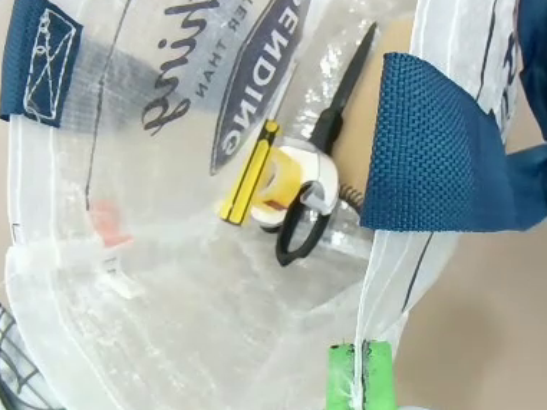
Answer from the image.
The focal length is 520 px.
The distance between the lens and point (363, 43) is 38.8 cm.
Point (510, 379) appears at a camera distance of 35.2 cm.
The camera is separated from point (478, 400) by 35.6 cm.
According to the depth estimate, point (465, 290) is 37.1 cm from the camera.
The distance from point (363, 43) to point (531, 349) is 27.1 cm.
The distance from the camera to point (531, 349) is 35.1 cm.
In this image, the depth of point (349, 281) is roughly 37.0 cm.
